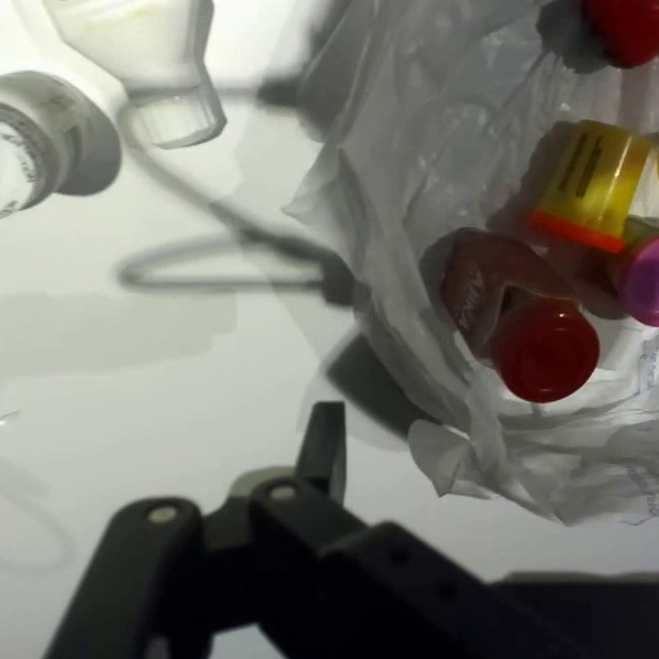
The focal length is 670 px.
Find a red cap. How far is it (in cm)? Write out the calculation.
Pixel: (546, 349)
Endpoints: (515, 305), (573, 391)
Size in the image = √((573 − 515)² + (391 − 305)²) = 104 px
Actual size ≈ 4.8 cm
Depth = focal length × actual size / size in the image = 670 × 4.8 / 104 = 30.9 cm
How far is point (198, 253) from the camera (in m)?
0.349
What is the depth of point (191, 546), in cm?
10.2
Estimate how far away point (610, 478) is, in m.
0.343
